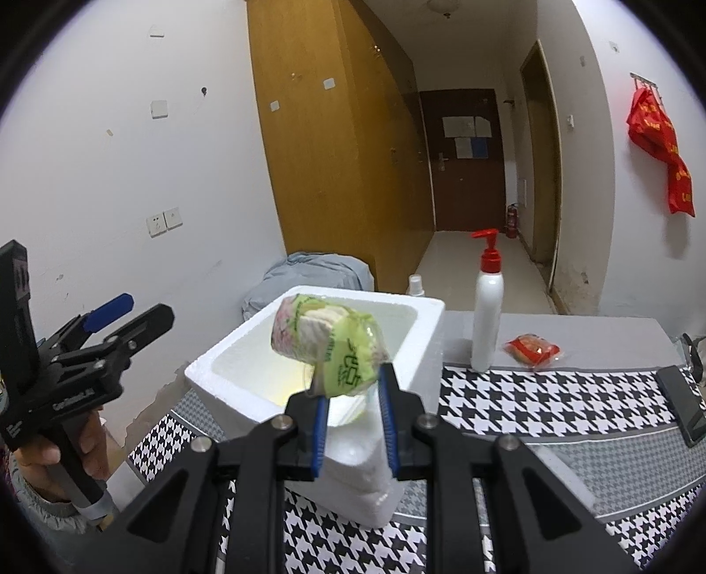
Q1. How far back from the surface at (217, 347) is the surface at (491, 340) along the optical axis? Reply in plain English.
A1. About 10.3 cm.

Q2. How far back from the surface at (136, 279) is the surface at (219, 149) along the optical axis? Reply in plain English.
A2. About 27.7 cm.

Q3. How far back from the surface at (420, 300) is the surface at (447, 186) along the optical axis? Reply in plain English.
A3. About 308.6 cm.

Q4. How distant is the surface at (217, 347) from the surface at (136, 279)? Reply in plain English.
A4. 94.8 cm

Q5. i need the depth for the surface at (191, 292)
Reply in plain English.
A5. About 107.5 cm.

